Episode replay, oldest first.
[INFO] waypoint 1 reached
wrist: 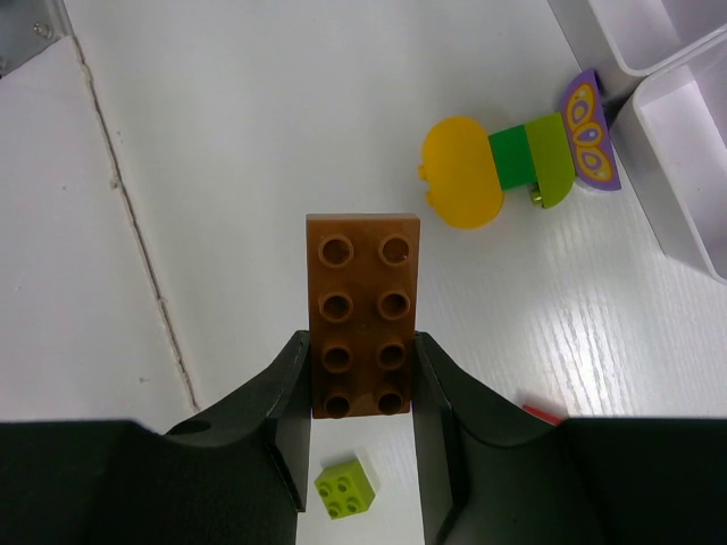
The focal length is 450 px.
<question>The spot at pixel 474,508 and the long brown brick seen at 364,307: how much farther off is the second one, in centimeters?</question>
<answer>6.2</answer>
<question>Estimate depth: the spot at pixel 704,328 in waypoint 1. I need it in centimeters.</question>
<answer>24.9</answer>
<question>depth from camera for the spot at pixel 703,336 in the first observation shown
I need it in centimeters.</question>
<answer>25.0</answer>
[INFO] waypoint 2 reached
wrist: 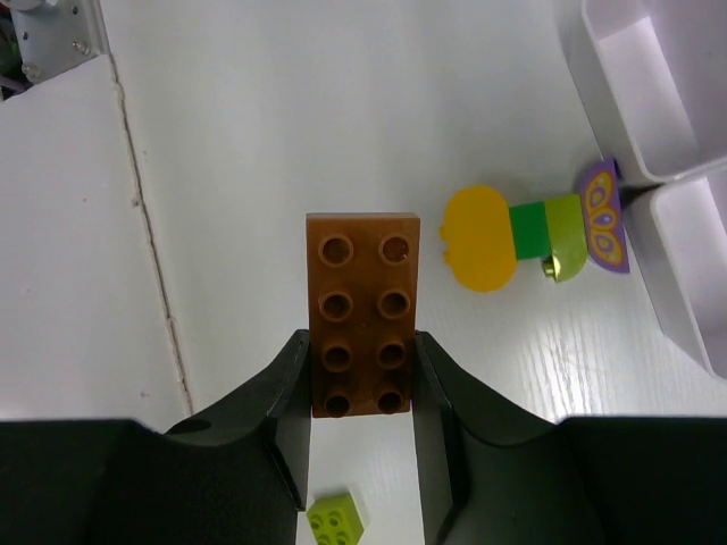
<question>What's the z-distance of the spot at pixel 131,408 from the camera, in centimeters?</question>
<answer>39.3</answer>
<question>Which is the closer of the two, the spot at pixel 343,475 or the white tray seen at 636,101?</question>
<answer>white tray seen at 636,101</answer>
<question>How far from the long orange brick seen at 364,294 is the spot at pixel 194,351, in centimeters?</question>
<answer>28.9</answer>
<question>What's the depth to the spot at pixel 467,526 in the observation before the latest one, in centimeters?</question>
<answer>7.1</answer>
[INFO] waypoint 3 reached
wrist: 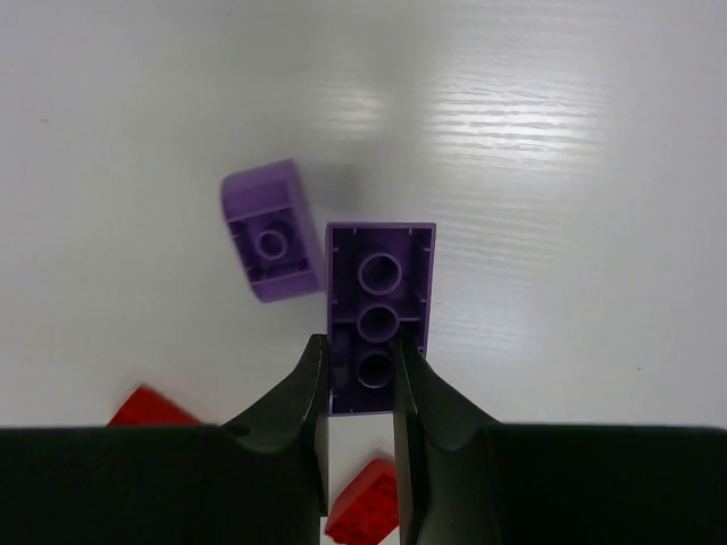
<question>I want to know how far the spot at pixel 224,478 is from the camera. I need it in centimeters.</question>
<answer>3.5</answer>
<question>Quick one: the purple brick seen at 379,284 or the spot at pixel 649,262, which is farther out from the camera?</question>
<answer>spot at pixel 649,262</answer>
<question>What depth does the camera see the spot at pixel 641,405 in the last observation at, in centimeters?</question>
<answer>24.3</answer>
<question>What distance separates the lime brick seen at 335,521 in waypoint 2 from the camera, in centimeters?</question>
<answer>33.1</answer>
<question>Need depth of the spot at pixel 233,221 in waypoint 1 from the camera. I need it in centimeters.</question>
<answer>33.6</answer>
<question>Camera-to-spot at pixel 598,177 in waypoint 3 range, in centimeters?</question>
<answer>19.7</answer>
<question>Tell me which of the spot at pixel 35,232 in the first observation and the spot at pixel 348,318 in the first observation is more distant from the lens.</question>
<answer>spot at pixel 35,232 in the first observation</answer>
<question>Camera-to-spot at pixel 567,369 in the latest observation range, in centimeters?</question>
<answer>23.6</answer>
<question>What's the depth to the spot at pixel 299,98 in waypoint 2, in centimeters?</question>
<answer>32.0</answer>
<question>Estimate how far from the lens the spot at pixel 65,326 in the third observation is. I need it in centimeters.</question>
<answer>24.1</answer>
